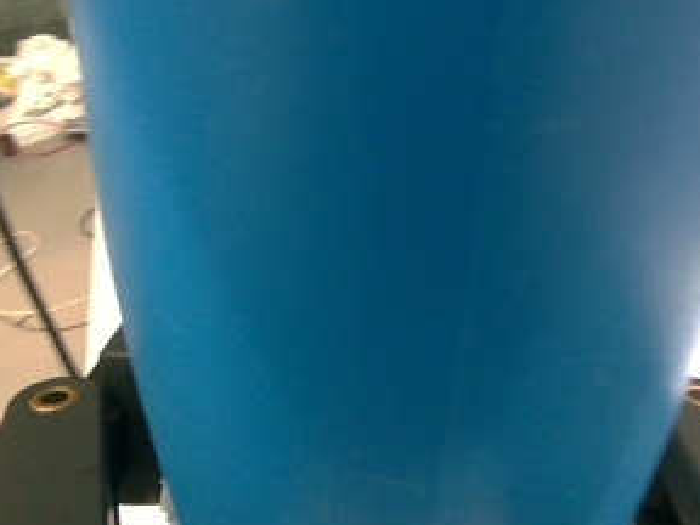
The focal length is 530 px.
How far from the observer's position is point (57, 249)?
162.1cm

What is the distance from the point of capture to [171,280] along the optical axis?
1.85 inches

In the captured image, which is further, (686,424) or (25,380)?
(25,380)

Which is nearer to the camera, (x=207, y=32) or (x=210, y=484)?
(x=207, y=32)

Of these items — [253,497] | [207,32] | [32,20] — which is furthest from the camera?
[32,20]

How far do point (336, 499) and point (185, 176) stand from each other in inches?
1.39

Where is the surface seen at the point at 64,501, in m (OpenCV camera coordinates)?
(-0.031, 0.026, 0.054)

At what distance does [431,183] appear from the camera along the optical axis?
38 mm

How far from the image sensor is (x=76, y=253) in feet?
5.246

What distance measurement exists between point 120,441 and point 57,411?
0.010 m

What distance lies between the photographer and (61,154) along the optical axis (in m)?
2.222

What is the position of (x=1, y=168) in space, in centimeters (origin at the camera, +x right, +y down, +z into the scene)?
(-151.0, -40.7, 214.5)

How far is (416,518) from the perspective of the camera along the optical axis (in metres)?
0.054

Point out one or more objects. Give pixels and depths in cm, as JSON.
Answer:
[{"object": "bottle", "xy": [441, 258], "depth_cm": 4.1}]

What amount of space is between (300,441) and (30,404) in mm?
44

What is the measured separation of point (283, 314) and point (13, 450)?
43mm

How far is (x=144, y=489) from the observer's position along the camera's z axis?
0.249 feet

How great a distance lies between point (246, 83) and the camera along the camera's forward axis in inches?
1.42
